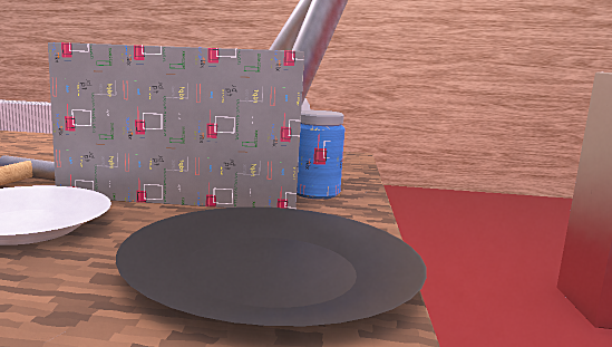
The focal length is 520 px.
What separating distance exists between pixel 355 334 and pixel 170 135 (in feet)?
1.19

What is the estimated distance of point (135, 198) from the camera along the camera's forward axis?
64.0cm

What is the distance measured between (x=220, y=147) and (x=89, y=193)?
0.17 meters

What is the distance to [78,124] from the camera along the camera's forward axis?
0.62 m

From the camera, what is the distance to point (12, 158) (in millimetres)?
731

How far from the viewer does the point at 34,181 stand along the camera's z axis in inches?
27.97

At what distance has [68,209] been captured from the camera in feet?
1.89

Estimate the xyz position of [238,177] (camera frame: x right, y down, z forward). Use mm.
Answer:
(-85, 5, 634)

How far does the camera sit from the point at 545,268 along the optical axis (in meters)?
2.28

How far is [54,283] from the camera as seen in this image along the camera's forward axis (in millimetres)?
405

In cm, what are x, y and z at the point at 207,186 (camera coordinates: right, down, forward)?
(-12.3, 1.7, 63.7)

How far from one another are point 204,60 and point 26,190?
26.5cm

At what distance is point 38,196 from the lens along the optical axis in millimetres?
591

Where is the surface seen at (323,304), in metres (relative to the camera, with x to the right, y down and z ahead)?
(0.013, 0.099, 0.397)

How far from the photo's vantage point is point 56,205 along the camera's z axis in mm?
583
